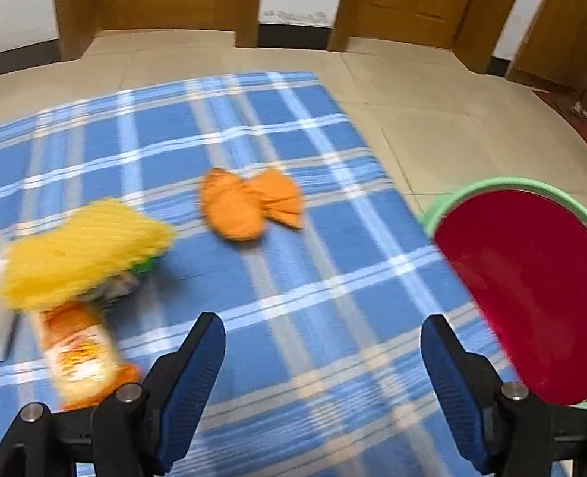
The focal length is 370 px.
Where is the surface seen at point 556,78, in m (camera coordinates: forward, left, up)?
(1.835, -1.776, 1.089)

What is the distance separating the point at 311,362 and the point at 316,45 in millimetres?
1734

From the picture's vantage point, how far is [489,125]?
4.719 feet

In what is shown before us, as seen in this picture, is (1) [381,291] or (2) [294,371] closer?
(2) [294,371]

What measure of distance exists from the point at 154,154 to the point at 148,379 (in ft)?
0.709

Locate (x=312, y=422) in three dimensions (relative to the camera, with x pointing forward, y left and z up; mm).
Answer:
(163, -8, -90)

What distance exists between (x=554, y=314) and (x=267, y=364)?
378mm

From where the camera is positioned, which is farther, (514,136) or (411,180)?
(514,136)

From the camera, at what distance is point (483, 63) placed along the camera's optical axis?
1.754m

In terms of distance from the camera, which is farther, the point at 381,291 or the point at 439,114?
the point at 439,114

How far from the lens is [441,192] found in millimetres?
1106

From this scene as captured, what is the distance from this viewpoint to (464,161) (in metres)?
1.234

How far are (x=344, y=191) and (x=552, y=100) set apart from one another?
2433 mm

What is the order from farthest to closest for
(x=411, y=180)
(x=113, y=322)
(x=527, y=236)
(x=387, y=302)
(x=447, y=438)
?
(x=411, y=180) → (x=527, y=236) → (x=387, y=302) → (x=113, y=322) → (x=447, y=438)

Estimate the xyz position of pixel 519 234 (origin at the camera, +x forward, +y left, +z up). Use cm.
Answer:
(36.1, -25.8, 0.2)

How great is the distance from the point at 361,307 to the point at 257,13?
162.5 cm

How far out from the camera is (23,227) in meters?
0.208

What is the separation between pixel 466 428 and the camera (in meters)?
0.071

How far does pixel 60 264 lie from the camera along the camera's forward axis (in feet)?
0.422

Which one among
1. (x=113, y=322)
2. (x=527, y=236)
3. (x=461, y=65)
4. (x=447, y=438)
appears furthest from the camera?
(x=461, y=65)

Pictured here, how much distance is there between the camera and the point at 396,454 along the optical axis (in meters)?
0.155

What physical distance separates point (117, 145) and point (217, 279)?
150 mm

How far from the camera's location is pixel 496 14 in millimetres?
1509
